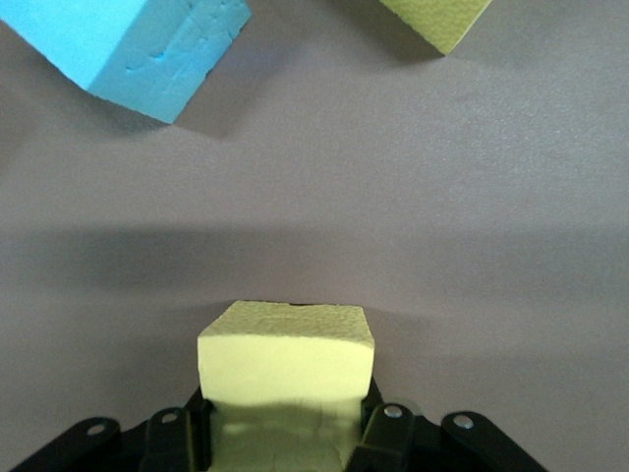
What's the front-to-back distance from the yellow cube at <286, 358> to the point at <444, 65>, relative to the camera? I need it in mm.
=> 43
Estimate the camera's range to the point at <21, 375>. I need it in mm.
=> 199
How far away from the viewer does the point at <216, 107> sit? I need it in mm.
=> 173
Is the point at <58, 261> in front of the point at <561, 87>, as seen from the camera? Write 1 for yes and 0 for no.
=> 0
how far between the point at <216, 107> and the yellow cube at <286, 358>
I need it in mm.
=> 117
